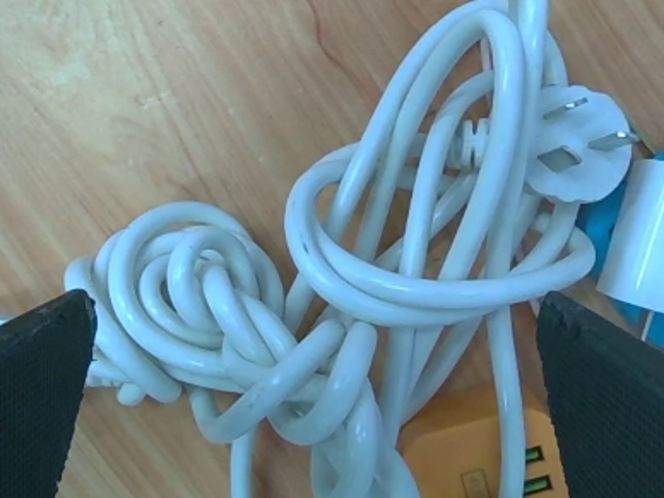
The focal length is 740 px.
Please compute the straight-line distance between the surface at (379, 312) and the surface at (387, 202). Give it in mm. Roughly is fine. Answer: 46 mm.
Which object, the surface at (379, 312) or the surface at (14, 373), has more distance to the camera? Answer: The surface at (379, 312).
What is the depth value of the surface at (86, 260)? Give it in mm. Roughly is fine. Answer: 218 mm.
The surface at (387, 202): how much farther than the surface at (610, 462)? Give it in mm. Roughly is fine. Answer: 111 mm.
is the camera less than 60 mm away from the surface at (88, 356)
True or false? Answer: False.
